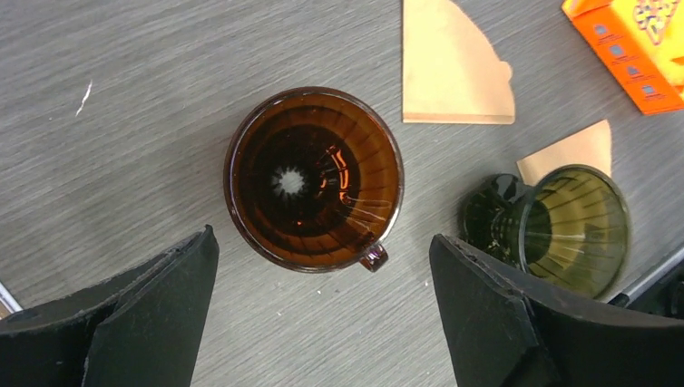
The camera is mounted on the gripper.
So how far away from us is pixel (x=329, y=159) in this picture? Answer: 282 mm
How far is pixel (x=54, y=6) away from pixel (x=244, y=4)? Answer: 124 mm
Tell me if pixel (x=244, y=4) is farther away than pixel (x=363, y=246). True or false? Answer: True
